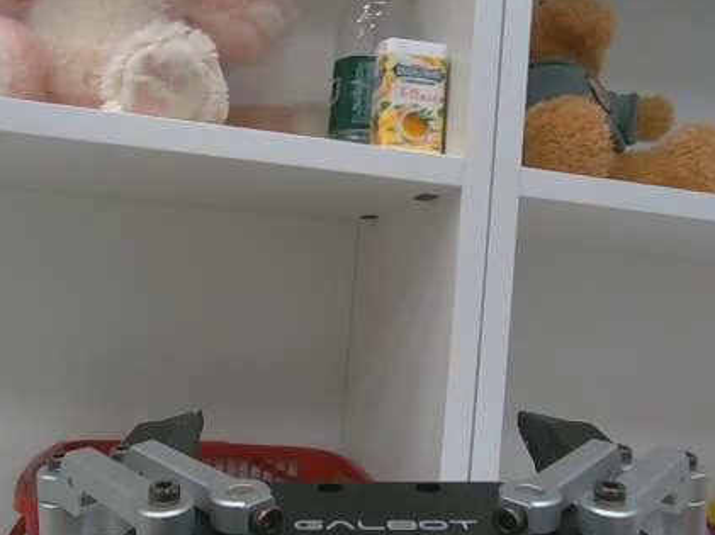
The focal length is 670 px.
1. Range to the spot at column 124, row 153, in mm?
Approx. 377 mm.
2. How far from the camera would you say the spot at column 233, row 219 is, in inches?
Approx. 23.7 in.
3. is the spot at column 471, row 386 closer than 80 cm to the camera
Yes.
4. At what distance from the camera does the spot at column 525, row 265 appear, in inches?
Approx. 26.9 in.
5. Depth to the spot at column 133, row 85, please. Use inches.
Approx. 14.7 in.
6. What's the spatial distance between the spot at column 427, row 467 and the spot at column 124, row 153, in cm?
Approx. 26.3 cm.
